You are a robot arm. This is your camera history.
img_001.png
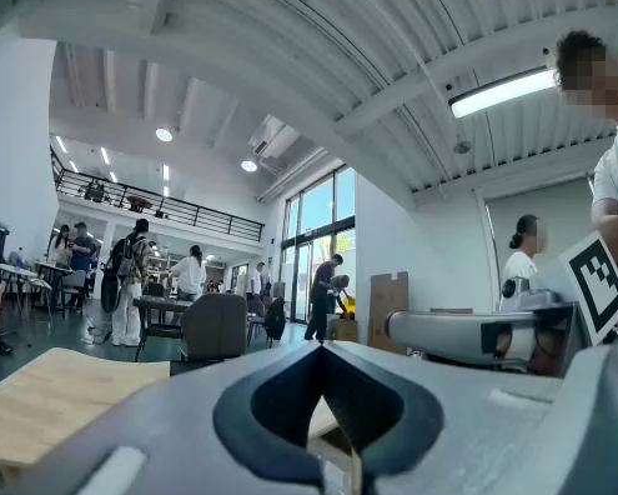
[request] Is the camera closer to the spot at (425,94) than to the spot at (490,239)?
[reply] yes
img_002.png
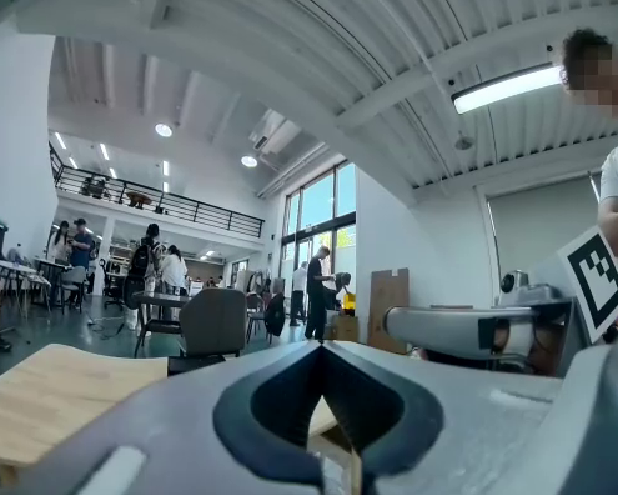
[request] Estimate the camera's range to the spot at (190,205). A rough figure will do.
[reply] approx. 578 centimeters
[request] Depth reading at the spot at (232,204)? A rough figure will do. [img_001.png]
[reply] approx. 674 centimeters
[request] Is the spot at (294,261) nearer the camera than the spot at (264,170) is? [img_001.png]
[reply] yes
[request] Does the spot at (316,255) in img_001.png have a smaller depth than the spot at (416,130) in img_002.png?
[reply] no
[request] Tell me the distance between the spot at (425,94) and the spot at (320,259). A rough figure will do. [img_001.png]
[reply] approx. 421 centimeters
